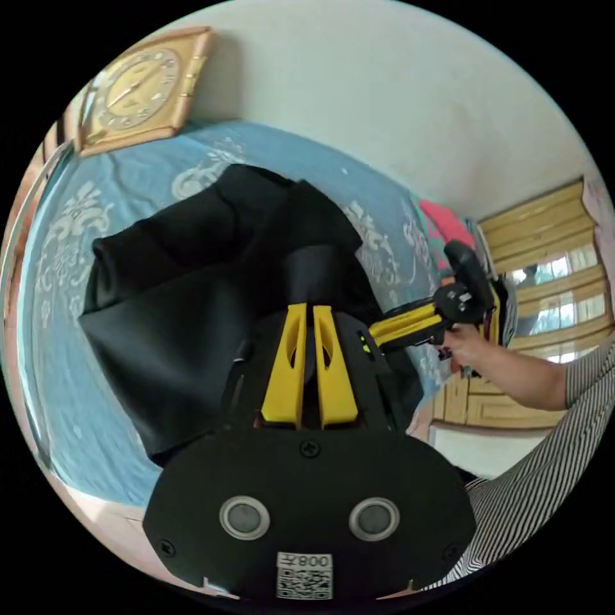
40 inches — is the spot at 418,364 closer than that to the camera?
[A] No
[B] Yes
[B]
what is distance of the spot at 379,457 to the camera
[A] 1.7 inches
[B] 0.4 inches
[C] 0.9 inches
[A]
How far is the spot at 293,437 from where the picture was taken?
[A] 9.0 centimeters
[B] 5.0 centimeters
[B]
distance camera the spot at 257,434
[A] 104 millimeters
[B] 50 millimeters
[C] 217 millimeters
[B]
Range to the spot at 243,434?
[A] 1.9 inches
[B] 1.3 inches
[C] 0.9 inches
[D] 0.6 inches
[A]
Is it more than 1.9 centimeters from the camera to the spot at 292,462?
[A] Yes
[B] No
[A]
